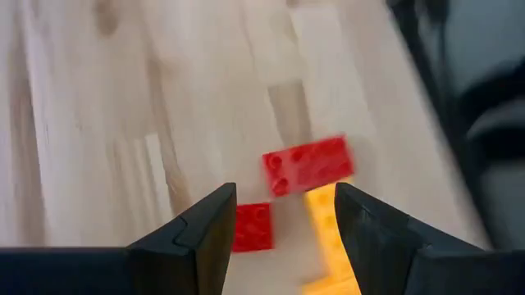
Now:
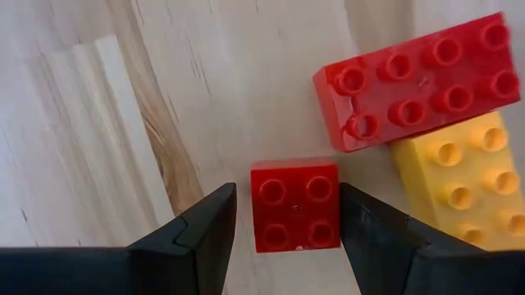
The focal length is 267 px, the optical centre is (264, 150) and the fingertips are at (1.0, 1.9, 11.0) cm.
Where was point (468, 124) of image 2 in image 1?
[331, 185]
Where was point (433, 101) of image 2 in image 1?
[314, 173]
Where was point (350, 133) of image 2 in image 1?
[276, 187]
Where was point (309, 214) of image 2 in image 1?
[257, 228]
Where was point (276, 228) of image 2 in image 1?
[239, 237]
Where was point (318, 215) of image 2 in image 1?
[262, 229]
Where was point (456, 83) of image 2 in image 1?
[324, 165]
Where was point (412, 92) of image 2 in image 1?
[304, 168]
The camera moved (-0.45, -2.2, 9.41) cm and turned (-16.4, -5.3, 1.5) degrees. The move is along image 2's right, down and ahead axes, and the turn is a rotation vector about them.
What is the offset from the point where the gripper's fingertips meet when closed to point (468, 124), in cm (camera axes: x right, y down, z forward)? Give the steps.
Same point in image 1: (331, 185)
Lens distortion: small
Without the rotation = (331, 185) rotated by (16.4, 5.3, -1.5) degrees = (358, 106)
Shift in x = 358 - 468 = -110 px
Pixels from centre = 358 - 264 = 94 px
Depth = (focal length · move right - pixels from centre · move ahead) / shift = (267 · (-0.45) - 94 · 9.41) / (-110) = (-120.15 - 884.54) / (-110) = -1004.69 / (-110) = 9.1 cm
Right of the camera ≈ 7.1 cm
Down from the camera ≈ -0.9 cm
Offset = (right, down, depth) - fingertips = (7.1, -0.9, 9.1) - (1.0, 1.9, 11.0) = (6.1, -2.8, -1.9) cm
Between the fingers? no
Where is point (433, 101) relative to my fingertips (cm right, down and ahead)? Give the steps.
Same point in image 1: (314, 173)
Lens distortion: small
Without the rotation = (314, 173) rotated by (16.4, 5.3, -1.5) degrees = (341, 94)
Shift in x = 341 - 433 = -92 px
Pixels from centre = 341 - 264 = 77 px
Depth = (focal length · move right - pixels from centre · move ahead) / shift = (267 · (-0.45) - 77 · 9.41) / (-92) = (-120.15 - 724.57) / (-92) = -844.72 / (-92) = 9.2 cm
Right of the camera = (x - centre x) · depth / focal length = (433 - 264) · 9.2 / 267 = 5.8 cm
Down from the camera = (y - centre y) · depth / focal length = (101 - 150) · 9.2 / 267 = -1.7 cm
Offset = (right, down, depth) - fingertips = (5.8, -1.7, 9.2) - (1.0, 1.9, 11.0) = (4.8, -3.6, -1.8) cm
Between the fingers? no
